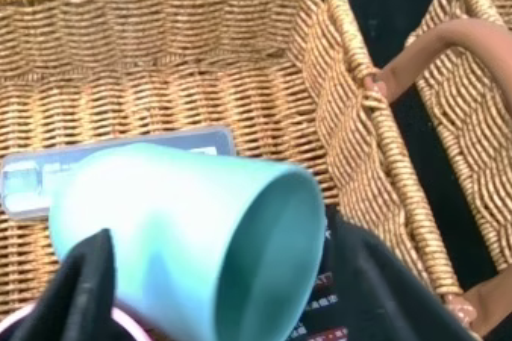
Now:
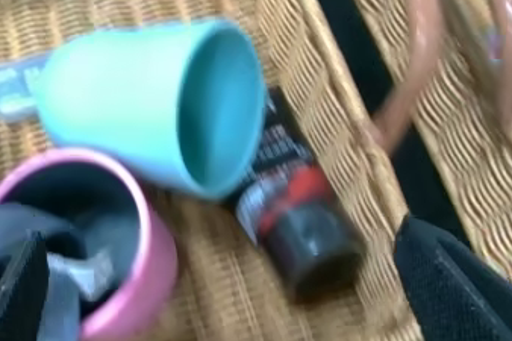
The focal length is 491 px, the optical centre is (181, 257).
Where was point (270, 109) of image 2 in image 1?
[327, 242]
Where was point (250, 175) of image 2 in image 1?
[298, 329]
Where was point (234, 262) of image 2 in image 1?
out of view
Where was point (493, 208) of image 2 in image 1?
out of view
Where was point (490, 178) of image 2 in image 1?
out of view
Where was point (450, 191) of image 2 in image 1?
out of view
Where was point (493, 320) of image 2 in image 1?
on the gripper
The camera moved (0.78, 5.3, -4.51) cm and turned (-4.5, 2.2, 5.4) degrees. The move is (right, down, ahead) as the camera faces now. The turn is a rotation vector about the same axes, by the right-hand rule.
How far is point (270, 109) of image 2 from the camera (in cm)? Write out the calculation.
Same point in image 1: (327, 242)
Lens distortion: small
With the camera's turn undone = (327, 242) rotated by (4.5, -2.2, -5.4) degrees = (304, 191)
Disparity in y = 191 - 109 = 82 px
Pixels from centre = 191 - 257 = -66 px
Depth = (focal length * move down - pixels from centre * move ahead) / disparity = (491 * 5.3 - (-66) * (-4.51)) / 82 = (2602.3 - 297.66) / 82 = 2304.64 / 82 = 28.1 cm
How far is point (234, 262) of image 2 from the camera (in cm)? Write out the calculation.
Same point in image 1: out of view, so can't triangulate
Depth ~ 27.2 cm
